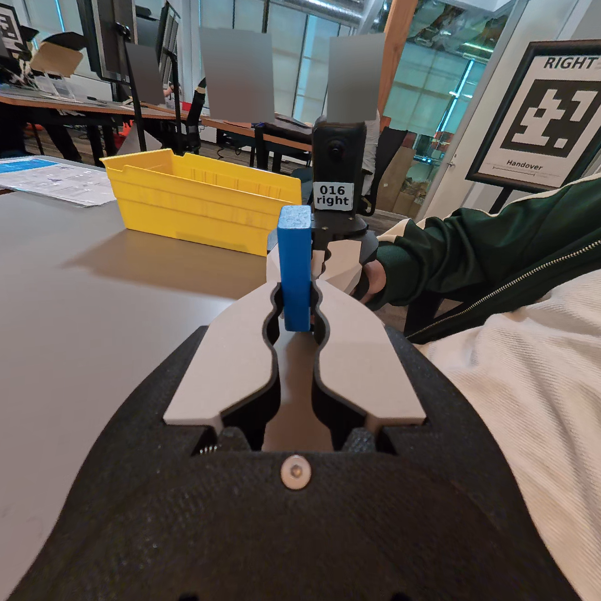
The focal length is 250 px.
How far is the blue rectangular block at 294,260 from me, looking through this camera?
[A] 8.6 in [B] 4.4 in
[B] 4.4 in
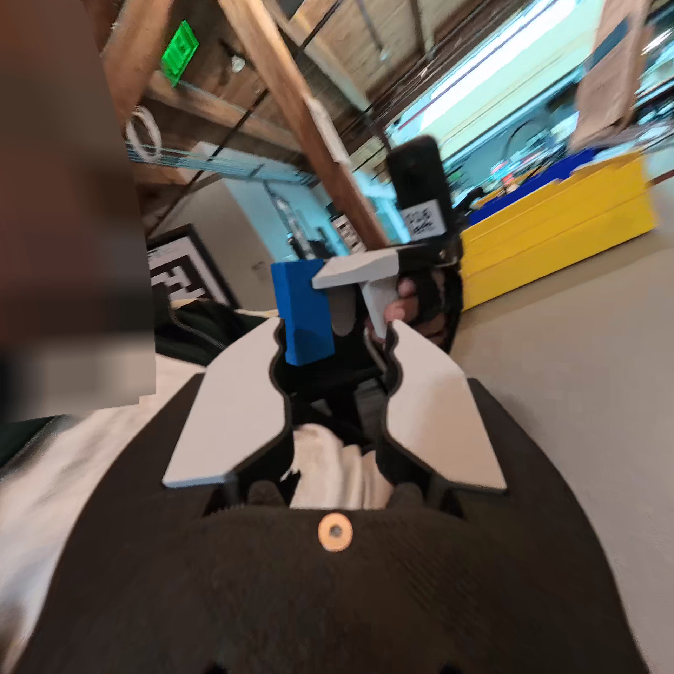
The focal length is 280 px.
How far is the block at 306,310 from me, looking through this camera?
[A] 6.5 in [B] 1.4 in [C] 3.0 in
[A] 6.5 in
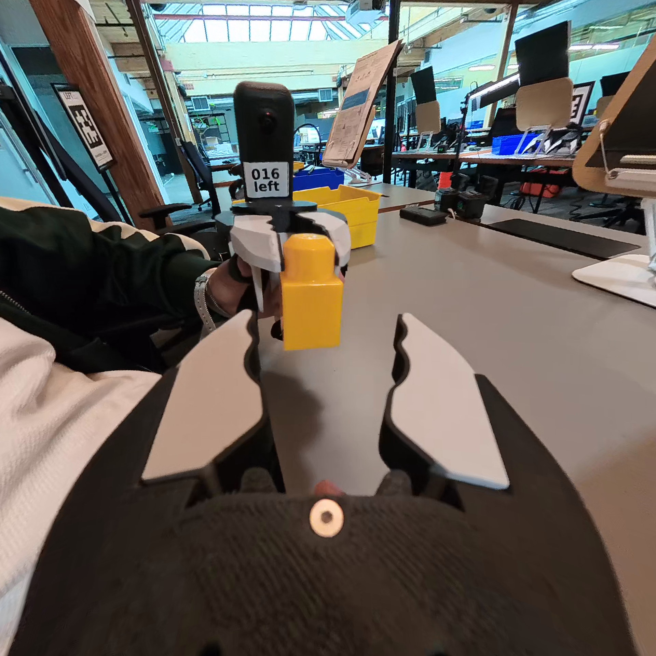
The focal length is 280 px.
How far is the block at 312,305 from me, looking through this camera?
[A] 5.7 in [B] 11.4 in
[A] 5.7 in
